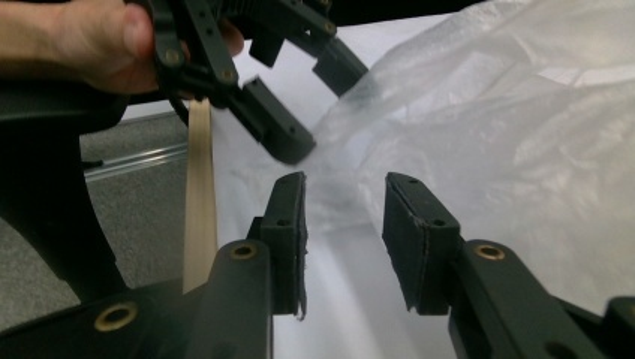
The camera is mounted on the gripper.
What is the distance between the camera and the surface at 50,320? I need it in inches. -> 2.3 inches or so.
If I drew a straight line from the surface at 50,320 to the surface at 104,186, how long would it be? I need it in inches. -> Around 54.6 inches.
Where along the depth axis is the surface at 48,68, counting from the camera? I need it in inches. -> Approximately 8.6 inches.
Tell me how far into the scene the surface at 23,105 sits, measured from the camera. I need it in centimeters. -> Roughly 21.5 centimeters from the viewpoint.
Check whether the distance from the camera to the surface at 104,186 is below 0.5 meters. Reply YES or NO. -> NO
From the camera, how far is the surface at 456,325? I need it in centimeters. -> Around 7.1 centimeters.
